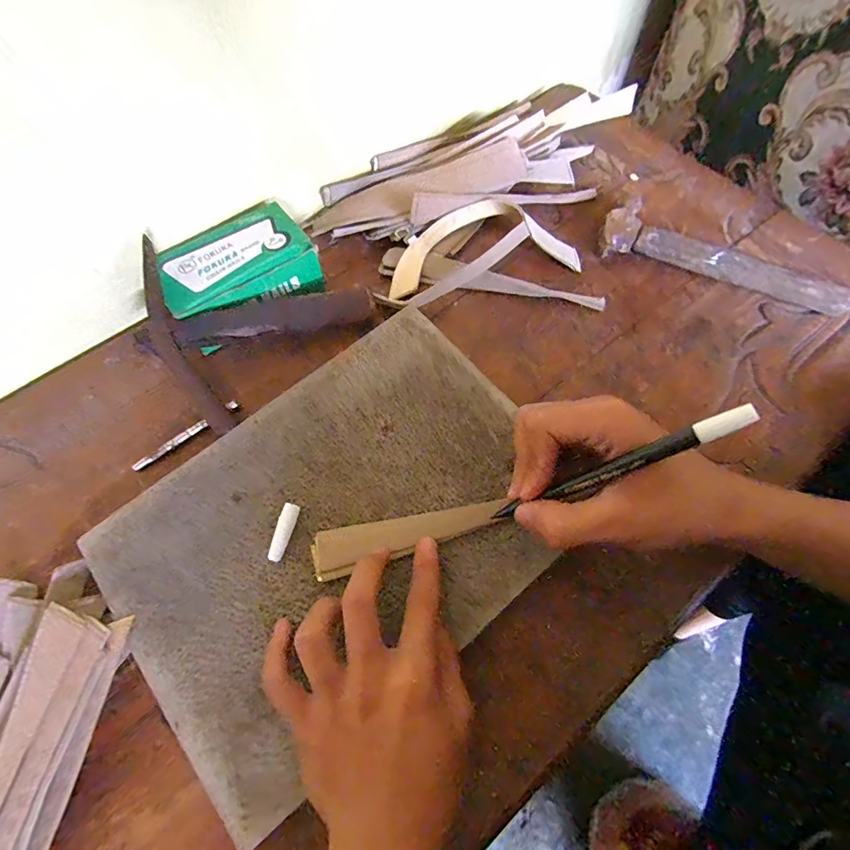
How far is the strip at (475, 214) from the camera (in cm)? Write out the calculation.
Edges: (388, 295), (578, 254)
True span ≈ 17.4 cm
Span in the image = √((578 - 388)² + (295 - 254)²) = 194 px
Focal length ≈ 450 px
Distance = focal length · true span / span in the image = 450 · 17.4 / 194 = 40.4 cm
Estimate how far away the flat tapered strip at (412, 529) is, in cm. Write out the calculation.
Edges: (311, 556), (498, 519)
True span ≈ 12.4 cm
Span in the image = √((498 - 311)² + (556 - 519)²) = 191 px
Distance = focal length · true span / span in the image = 450 · 12.4 / 191 = 29.2 cm
